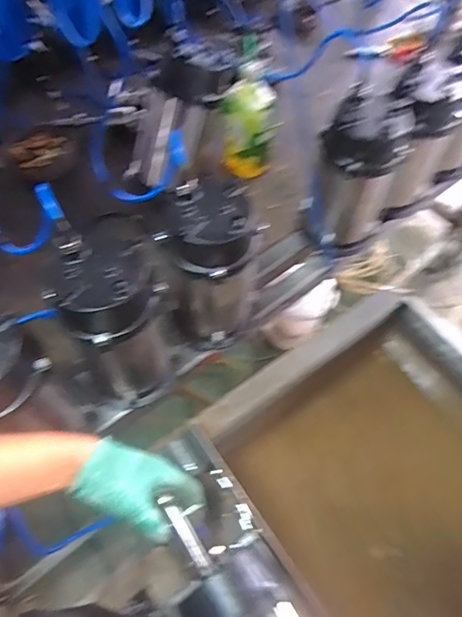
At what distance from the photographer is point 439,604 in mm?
728

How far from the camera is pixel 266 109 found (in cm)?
81.7

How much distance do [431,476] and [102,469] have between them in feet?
1.79

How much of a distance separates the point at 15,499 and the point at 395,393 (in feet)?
2.01

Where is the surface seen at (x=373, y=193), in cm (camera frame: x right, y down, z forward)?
(23.0, -18.7, 73.4)

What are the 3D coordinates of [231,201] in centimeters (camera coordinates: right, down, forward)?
(0.1, -13.5, 57.7)

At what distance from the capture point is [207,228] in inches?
21.76

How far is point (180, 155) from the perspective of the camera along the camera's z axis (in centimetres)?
83.7

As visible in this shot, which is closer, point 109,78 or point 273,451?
point 273,451

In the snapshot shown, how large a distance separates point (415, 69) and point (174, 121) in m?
0.40

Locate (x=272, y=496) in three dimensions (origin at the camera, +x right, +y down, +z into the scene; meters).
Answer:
(0.071, 0.318, 0.795)

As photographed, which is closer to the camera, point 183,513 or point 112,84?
point 183,513

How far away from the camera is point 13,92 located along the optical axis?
96.4 centimetres

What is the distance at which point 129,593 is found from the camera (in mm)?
1198

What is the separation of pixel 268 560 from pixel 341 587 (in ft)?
1.04

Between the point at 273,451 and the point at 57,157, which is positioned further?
the point at 57,157

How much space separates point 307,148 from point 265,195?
13.8 centimetres

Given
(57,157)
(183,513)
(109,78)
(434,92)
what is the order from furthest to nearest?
(109,78)
(57,157)
(434,92)
(183,513)

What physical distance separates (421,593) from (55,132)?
1.08 metres

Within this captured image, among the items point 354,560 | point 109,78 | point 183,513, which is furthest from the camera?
point 109,78

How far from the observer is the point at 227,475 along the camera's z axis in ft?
2.13

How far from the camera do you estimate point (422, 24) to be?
1.13 metres

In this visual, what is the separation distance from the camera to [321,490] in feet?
2.61
